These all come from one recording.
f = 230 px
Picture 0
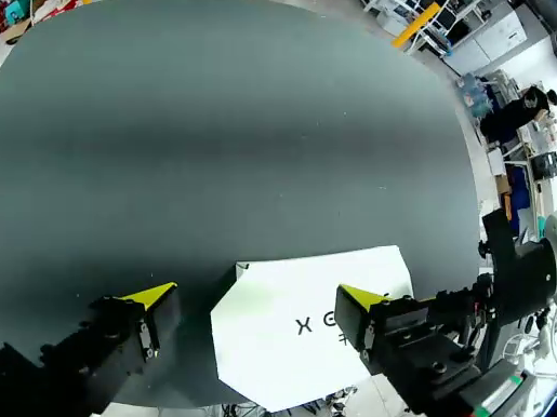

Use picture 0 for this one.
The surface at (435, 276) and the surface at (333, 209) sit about 27.2 cm from each other.
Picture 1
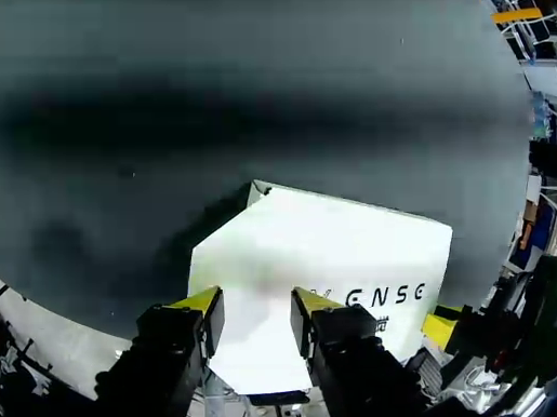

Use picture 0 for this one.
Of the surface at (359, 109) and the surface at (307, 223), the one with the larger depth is the surface at (359, 109).
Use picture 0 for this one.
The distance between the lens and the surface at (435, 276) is 34.7 cm.
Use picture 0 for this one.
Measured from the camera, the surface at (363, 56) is 37.4 cm away.
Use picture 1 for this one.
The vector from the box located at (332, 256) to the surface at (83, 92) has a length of 22.6 cm.
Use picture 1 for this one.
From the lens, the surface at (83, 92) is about 11.4 cm away.
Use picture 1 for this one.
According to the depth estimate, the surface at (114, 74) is 11.9 cm from the camera.
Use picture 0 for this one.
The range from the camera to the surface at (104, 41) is 20.6 cm.
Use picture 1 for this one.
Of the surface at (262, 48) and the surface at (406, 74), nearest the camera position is the surface at (262, 48).
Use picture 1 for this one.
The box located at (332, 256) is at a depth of 13.6 cm.
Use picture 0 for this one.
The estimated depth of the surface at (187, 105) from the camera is 24.0 cm.
